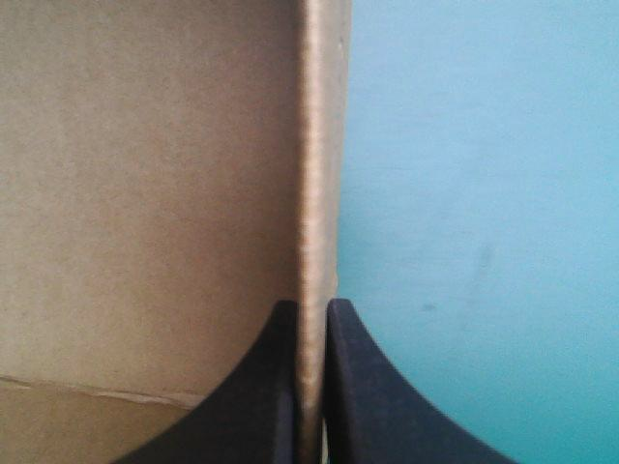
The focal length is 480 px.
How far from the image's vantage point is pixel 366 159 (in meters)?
0.236

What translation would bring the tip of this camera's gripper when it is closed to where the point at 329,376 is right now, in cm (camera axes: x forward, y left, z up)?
(-2.3, -0.3, -0.2)

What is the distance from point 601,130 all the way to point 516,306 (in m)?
0.098

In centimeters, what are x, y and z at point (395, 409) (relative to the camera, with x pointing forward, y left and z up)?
(7.4, -1.3, -3.1)

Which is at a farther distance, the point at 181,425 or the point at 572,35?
the point at 572,35

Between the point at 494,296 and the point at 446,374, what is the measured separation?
0.048m

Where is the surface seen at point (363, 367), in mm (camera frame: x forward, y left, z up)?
(87, -10, -29)

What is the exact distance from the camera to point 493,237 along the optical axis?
24.4cm

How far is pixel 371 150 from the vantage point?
0.235m

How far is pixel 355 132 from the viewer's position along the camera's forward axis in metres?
0.234

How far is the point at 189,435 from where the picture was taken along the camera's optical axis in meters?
0.065

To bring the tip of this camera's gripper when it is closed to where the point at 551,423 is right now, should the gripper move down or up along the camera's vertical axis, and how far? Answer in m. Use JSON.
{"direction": "down", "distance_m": 0.081}

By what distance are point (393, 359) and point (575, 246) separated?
0.110m

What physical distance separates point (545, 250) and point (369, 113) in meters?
0.114

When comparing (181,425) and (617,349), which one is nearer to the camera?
(181,425)

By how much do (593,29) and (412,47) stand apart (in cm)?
8.8

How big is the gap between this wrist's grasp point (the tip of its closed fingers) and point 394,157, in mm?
134

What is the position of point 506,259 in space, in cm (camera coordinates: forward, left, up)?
(24.6, -10.1, -2.6)

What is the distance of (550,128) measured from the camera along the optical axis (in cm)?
23.8

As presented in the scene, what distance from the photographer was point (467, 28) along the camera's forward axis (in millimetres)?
230

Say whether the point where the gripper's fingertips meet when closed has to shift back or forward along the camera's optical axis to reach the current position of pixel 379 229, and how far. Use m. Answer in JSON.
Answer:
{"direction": "forward", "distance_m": 0.118}

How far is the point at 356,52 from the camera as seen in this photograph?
22.9 cm

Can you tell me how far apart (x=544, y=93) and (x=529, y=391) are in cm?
15.3

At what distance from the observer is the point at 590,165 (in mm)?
241
